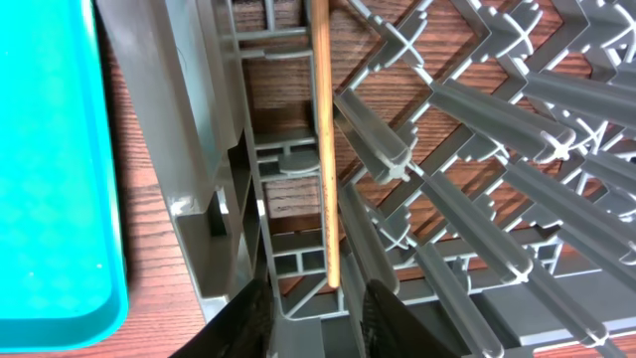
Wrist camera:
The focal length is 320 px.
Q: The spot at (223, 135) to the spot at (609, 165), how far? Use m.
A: 0.210 m
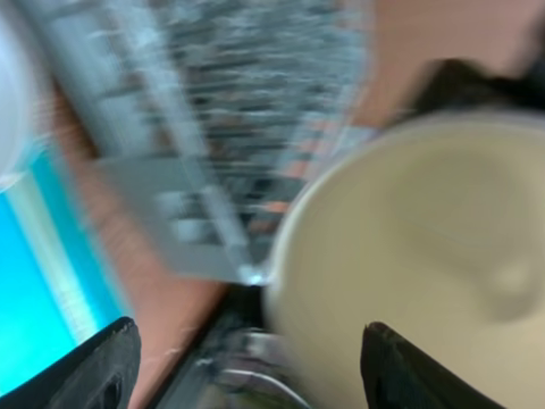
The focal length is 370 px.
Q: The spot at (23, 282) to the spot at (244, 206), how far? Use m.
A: 0.217 m
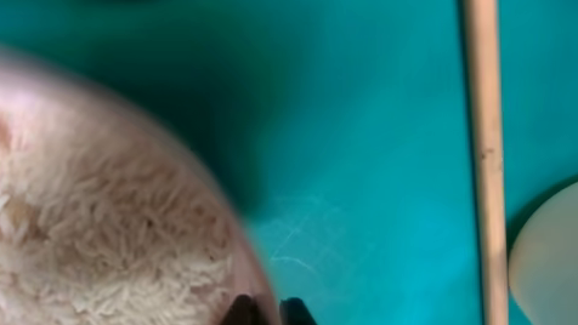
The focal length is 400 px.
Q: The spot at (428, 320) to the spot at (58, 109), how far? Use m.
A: 0.133 m
